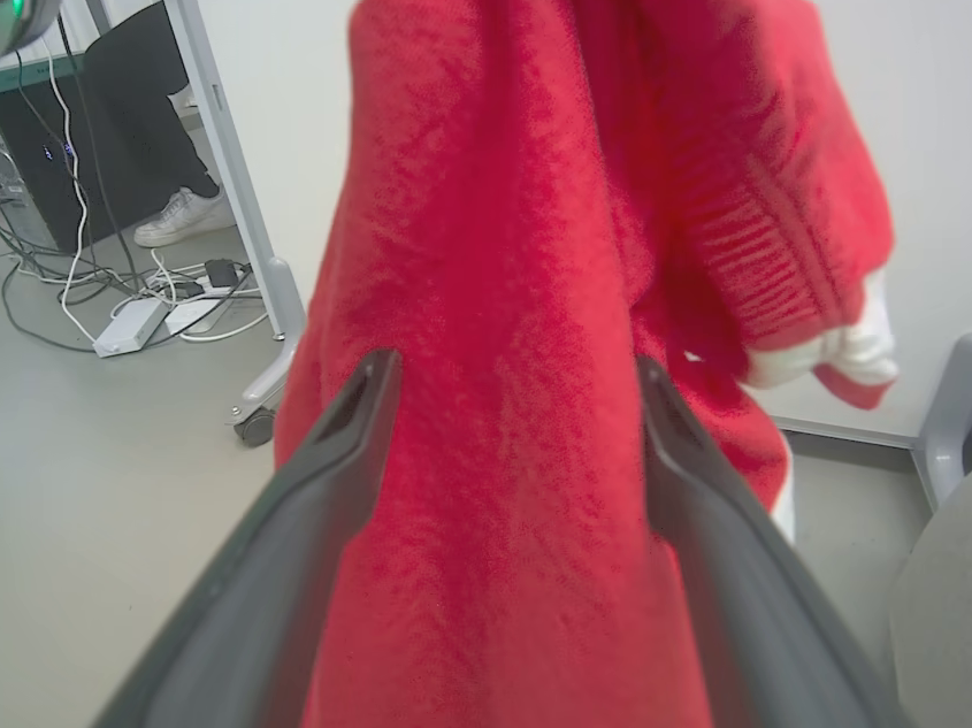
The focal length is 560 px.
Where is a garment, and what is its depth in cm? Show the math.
Location: (132, 58)
Endpoints: (120, 23), (168, 197)
Size in the image = √((168 - 120)² + (197 - 23)²) = 180 px
Physical size ≈ 46.1 cm
Depth = focal length · physical size / size in the image = 560 · 46.1 / 180 = 143.4 cm
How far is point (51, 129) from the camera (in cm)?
139.1
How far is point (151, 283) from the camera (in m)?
1.373
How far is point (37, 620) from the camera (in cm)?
65.7
